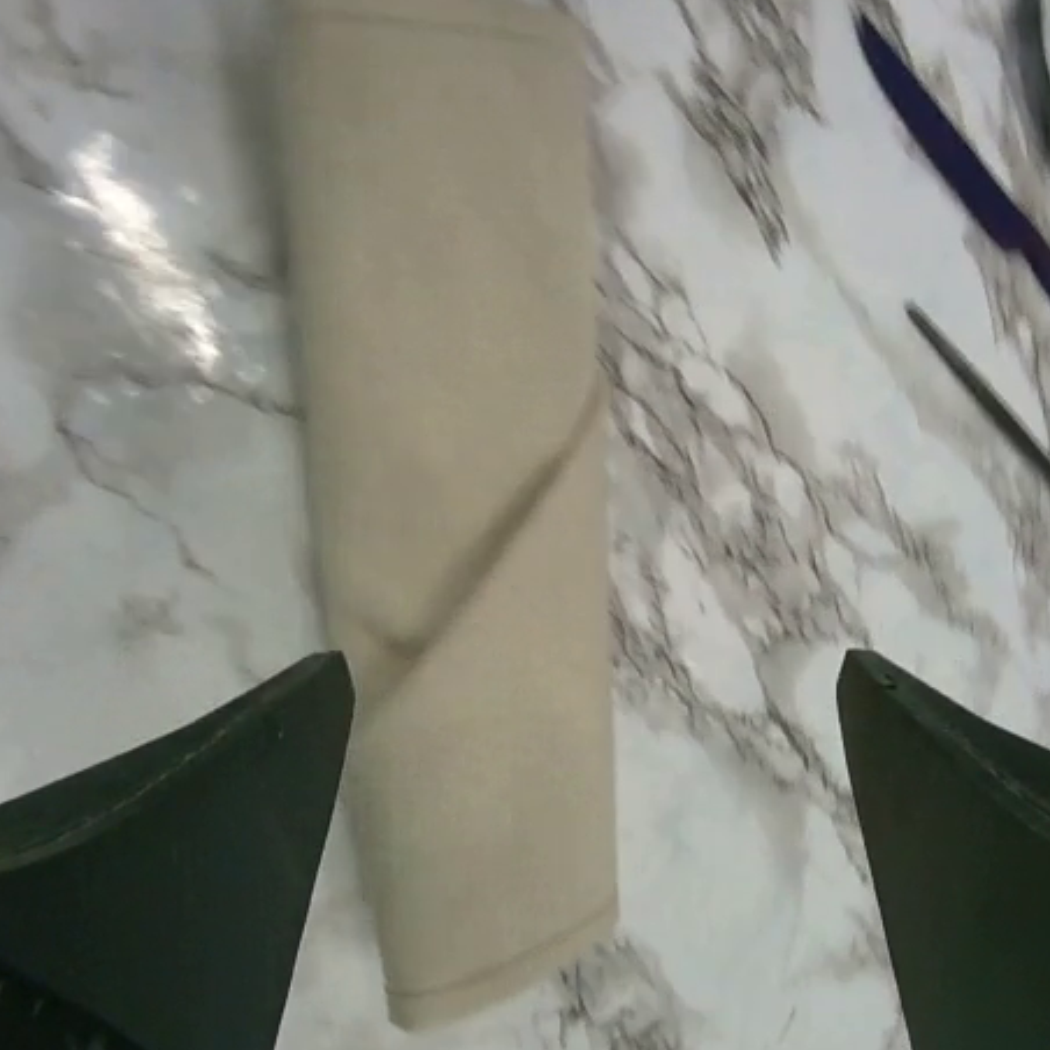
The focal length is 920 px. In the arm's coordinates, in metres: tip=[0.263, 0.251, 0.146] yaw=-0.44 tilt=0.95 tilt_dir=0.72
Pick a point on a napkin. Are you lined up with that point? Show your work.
Napkin: pixel (433, 105)
Where the gripper would land if lowered vertically: (409, 616)
Error right in the image: about 0.003 m
Error up in the image: about 0.130 m
Image right, in the arm's axes = (cos(yaw), sin(yaw)) = (cos(-0.44), sin(-0.44)) = (0.905, -0.426)
Image up, in the arm's axes = (-sin(yaw), cos(yaw)) = (0.426, 0.905)
Move = error right * image right + error up * image up = 0.003 * (0.905, -0.426) + 0.130 * (0.426, 0.905) = (0.058, 0.116) m
New position = tip + move = (0.263, 0.251) + (0.058, 0.116) = (0.321, 0.367) m
Length of the move = sqrt(0.058^2 + 0.116^2) = 0.130 m
Lined up (within 0.02 m)? 0.130 >= 0.02, so no
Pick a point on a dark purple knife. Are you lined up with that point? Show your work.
Dark purple knife: pixel (1007, 224)
Where the gripper would land if lowered vertically: (409, 616)
Error right in the image: about 0.263 m
Error up in the image: about 0.150 m
Image right, in the arm's axes = (cos(yaw), sin(yaw)) = (cos(-0.44), sin(-0.44)) = (0.905, -0.426)
Image up, in the arm's axes = (-sin(yaw), cos(yaw)) = (0.426, 0.905)
Move = error right * image right + error up * image up = 0.263 * (0.905, -0.426) + 0.150 * (0.426, 0.905) = (0.302, 0.024) m
New position = tip + move = (0.263, 0.251) + (0.302, 0.024) = (0.565, 0.275) m
Length of the move = sqrt(0.302^2 + 0.024^2) = 0.303 m
Lined up (within 0.02 m)? 0.303 >= 0.02, so no
